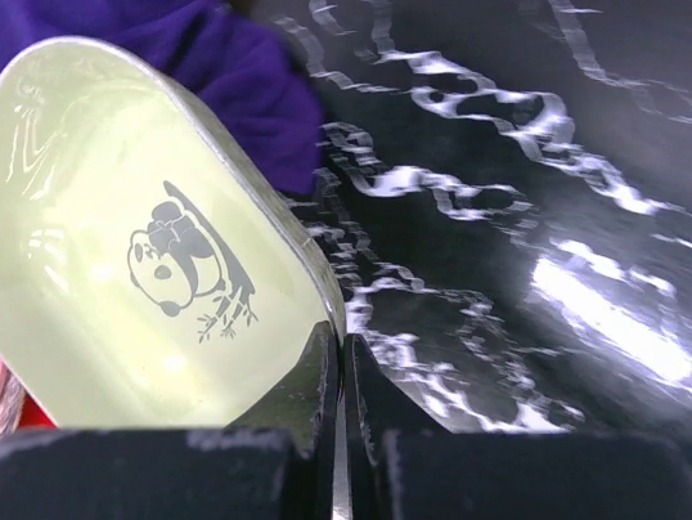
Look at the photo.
| camera depth of pixel x=129, y=254 | 0.190m |
| closer: pixel x=40, y=90 or pixel x=553, y=363 | Pixel x=40, y=90 |
| pixel x=36, y=219 / pixel x=682, y=68 distance | 0.284m |
| pixel x=682, y=68 distance from lens | 0.230m |
| distance from pixel x=528, y=160 to pixel x=553, y=363 | 0.106m |
